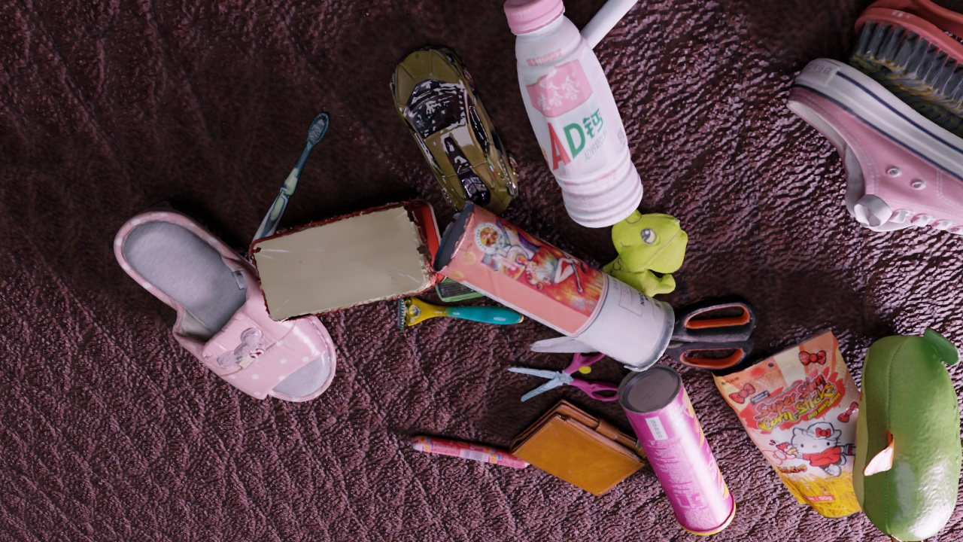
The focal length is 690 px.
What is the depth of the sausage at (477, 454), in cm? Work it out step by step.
Opposite edges: (410, 441), (527, 462)
Real span across the view: about 14.4 cm
Apparent span = sqrt((527 - 410)^2 + (462 - 441)^2) = 119 px
Distance = focal length * real span / apparent span = 690 * 14.4 / 119 = 83.5 cm
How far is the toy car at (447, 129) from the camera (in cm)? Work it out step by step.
Opposite edges: (412, 52), (501, 213)
Real span across the view: about 15.9 cm
Apparent span = sqrt((501 - 412)^2 + (213 - 52)^2) = 184 px
Distance = focal length * real span / apparent span = 690 * 15.9 / 184 = 59.6 cm
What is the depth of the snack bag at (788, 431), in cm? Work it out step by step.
Opposite edges: (775, 353), (846, 515)
Real span across the view: about 18.9 cm
Apparent span = sqrt((846 - 775)^2 + (515 - 353)^2) = 177 px
Distance = focal length * real span / apparent span = 690 * 18.9 / 177 = 73.7 cm
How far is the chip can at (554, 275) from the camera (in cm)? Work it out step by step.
Opposite edges: (439, 243), (660, 358)
Real span across the view: about 22.2 cm
Apparent span = sqrt((660 - 439)^2 + (358 - 243)^2) = 249 px
Distance = focal length * real span / apparent span = 690 * 22.2 / 249 = 61.5 cm
